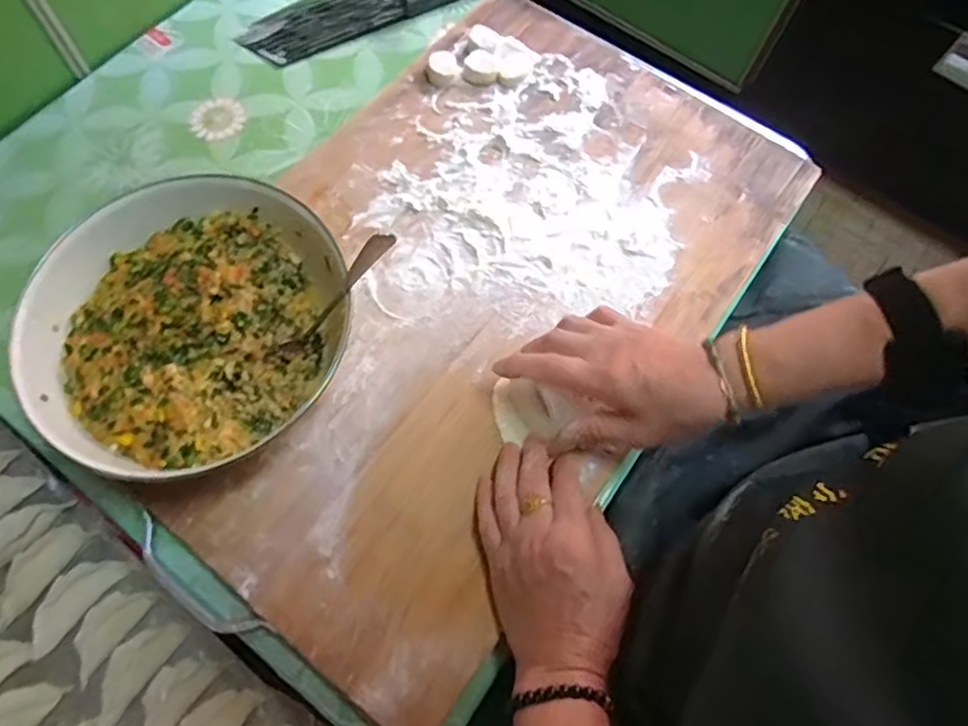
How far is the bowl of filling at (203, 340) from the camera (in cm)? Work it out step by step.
Edge pixels: (11, 329), (348, 329)
Physical size ~ 23.1 cm
Apparent size = 348 - 11 = 337 px
Focal length ~ 630 px
Depth = focal length * physical size / apparent size = 630 * 23.1 / 337 = 43.2 cm
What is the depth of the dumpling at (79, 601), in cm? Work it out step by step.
Edge pixels: (128, 563), (34, 657)
Physical size ~ 9.1 cm
Apparent size = sqrt((128 - 34)**2 + (657 - 563)**2) = 133 px
Depth = focal length * physical size / apparent size = 630 * 9.1 / 133 = 43.1 cm
